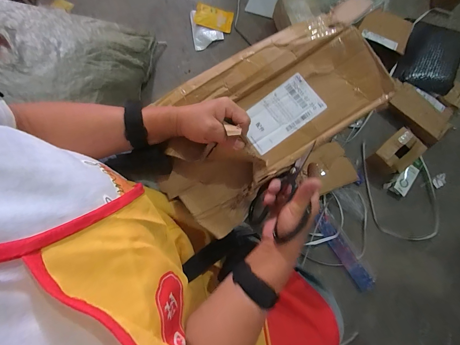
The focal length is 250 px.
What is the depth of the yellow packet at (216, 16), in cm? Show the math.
Edges: (194, 13), (232, 24)
Actual size: about 16.3 cm
Size in the image = sqrt((232 - 194)^2 + (24 - 13)^2) = 40 px
Depth = focal length * actual size / size in the image = 250 * 16.3 / 40 = 101.9 cm
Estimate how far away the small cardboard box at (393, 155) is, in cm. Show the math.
Edges: (375, 174), (416, 137)
Actual size: about 18.2 cm
Size in the image = sqrt((416 - 375)^2 + (174 - 137)^2) = 55 px
Depth = focal length * actual size / size in the image = 250 * 18.2 / 55 = 82.7 cm
